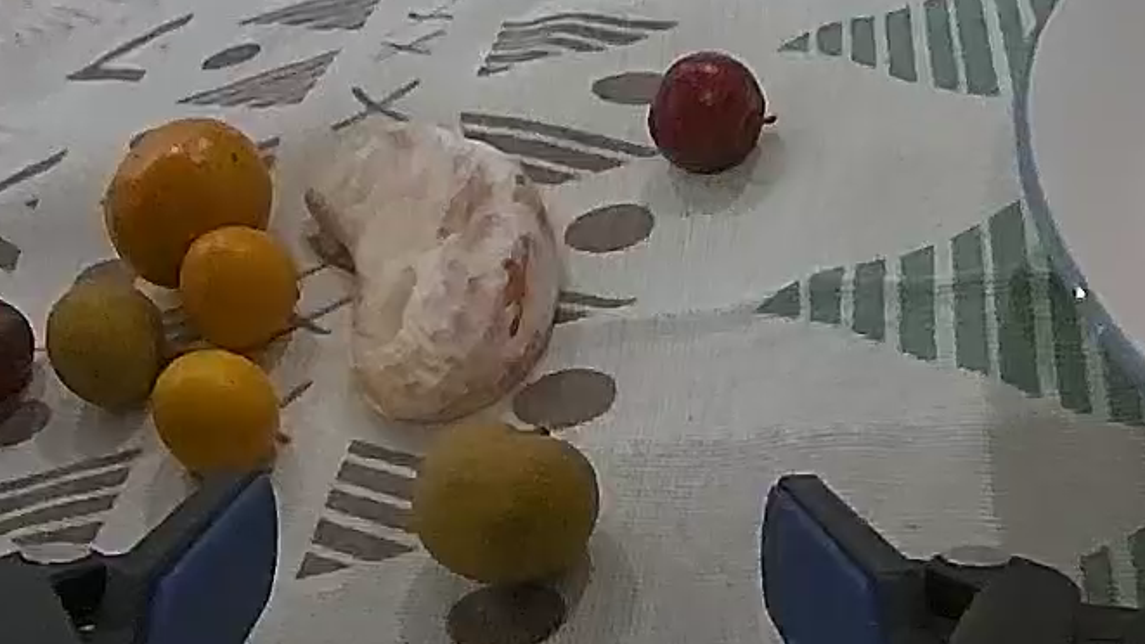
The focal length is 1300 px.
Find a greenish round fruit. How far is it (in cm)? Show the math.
Location: (506, 502)
Opposite edges: (414, 481), (590, 533)
Size in the image = √((590 - 414)² + (533 - 481)²) = 184 px
Actual size ≈ 2.8 cm
Depth = focal length × actual size / size in the image = 1300 × 2.8 / 184 = 19.8 cm
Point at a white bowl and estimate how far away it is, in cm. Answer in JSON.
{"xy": [1138, 14], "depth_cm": 22.0}
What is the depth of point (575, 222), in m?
0.273
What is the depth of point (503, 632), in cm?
19.2
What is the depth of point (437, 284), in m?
0.243
